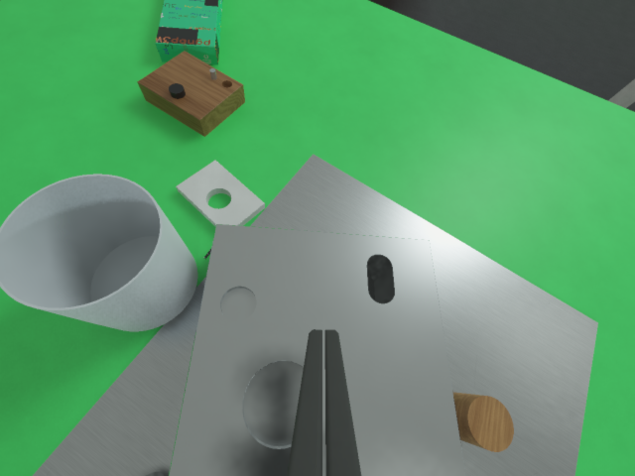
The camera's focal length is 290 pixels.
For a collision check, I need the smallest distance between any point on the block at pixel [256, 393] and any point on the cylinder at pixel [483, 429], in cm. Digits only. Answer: 0.5
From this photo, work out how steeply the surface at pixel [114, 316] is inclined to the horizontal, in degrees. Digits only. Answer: 90
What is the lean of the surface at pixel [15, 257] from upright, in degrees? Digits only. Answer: 0
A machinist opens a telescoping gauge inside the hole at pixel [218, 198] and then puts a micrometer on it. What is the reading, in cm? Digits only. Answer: 2.5
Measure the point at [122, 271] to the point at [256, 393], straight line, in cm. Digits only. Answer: 16.4
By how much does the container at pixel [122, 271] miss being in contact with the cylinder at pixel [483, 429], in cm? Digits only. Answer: 22.6
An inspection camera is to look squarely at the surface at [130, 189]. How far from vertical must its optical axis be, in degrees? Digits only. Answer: 90
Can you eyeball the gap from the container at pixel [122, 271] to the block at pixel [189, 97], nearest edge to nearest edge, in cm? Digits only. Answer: 13.2
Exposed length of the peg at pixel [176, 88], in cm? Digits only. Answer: 0.7
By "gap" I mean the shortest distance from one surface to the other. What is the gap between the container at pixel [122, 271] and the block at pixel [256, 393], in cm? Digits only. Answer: 1.9
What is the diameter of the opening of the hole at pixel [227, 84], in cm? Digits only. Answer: 1.2
